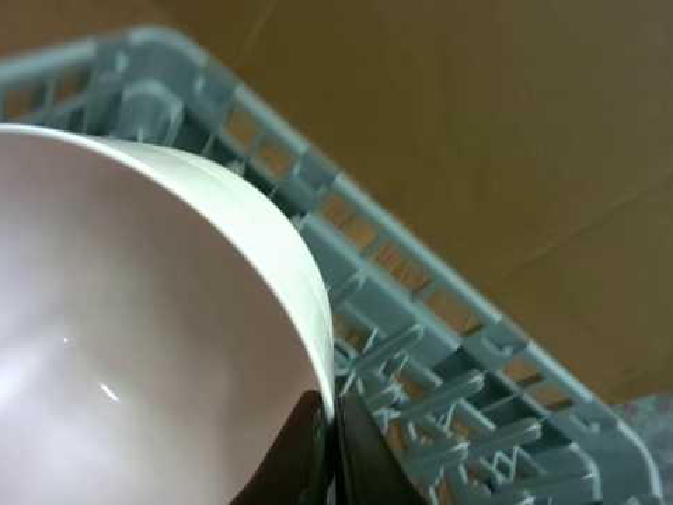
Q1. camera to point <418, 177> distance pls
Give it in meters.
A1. 0.471 m or so.

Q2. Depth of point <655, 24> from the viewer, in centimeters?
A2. Roughly 33.3 cm.

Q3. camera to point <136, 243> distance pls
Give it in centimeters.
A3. Around 13.2 cm.

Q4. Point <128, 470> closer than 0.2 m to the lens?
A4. Yes.

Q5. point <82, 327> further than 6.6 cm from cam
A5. Yes.

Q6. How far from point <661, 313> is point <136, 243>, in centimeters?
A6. About 49.5 cm, straight-line.

